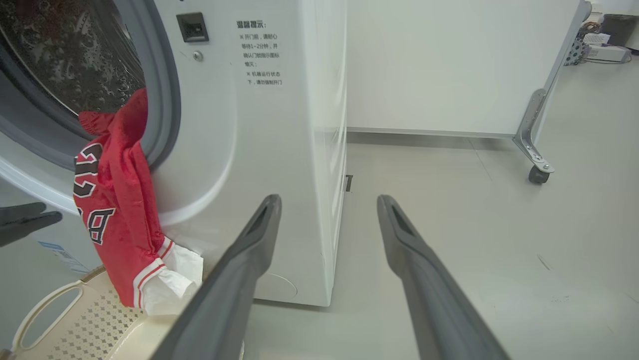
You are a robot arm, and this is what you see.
(1) Moving leftward in the image from the printed notice, is the gripper heading away from or toward the caster wheel?
Solution: away from
(2) Looking at a transparency of this image from its reverse side, is the caster wheel to the right or left?
Solution: left
(3) If a radar at the camera scanned the scene, which of the printed notice or the caster wheel would give the shorter echo delay?
Solution: the printed notice
(4) If the items were listed from top to bottom as they appear in the image, would the caster wheel come before the printed notice?
Solution: no
(5) If this photo were rotated 180 degrees, which would then sit nearer the bottom edge, the printed notice or the caster wheel?
Solution: the printed notice
